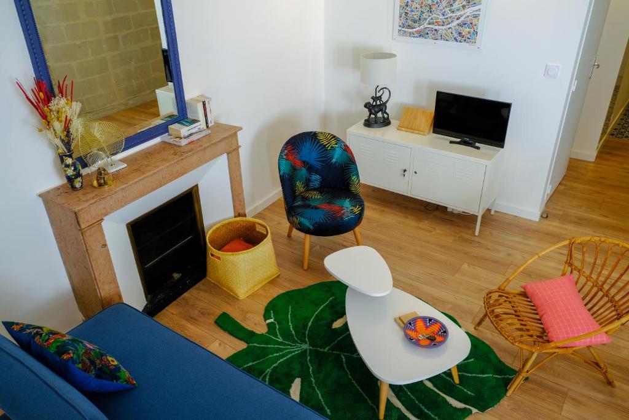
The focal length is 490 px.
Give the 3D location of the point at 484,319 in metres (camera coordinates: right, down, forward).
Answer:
(0.95, 0.61, 2.76)

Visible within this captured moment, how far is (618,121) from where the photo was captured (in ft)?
18.8

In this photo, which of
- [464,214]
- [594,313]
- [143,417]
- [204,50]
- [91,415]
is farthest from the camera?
[464,214]

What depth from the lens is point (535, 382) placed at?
2549 mm

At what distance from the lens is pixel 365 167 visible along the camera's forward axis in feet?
13.4

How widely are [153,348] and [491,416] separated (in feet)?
5.39

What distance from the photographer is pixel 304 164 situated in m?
3.43

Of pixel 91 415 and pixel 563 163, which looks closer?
pixel 91 415

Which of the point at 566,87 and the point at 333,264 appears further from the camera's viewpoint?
the point at 566,87

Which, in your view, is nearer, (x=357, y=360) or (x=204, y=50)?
(x=357, y=360)

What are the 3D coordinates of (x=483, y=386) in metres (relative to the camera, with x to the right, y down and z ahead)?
(0.87, 0.90, 2.52)

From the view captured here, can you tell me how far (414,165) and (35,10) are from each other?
2.64 metres

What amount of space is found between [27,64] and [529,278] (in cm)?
313

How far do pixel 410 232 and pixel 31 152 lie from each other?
258 cm

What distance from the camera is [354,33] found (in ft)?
13.4

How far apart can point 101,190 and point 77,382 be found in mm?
1006

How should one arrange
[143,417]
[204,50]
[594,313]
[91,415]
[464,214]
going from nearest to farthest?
1. [91,415]
2. [143,417]
3. [594,313]
4. [204,50]
5. [464,214]

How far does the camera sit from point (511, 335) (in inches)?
93.8

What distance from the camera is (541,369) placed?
8.63ft

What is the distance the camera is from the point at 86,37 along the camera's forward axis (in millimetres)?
2441

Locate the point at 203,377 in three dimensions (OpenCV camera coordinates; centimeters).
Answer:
(-49, 73, 214)

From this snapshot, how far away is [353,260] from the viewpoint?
9.10 ft

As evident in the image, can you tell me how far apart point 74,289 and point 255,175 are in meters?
1.68
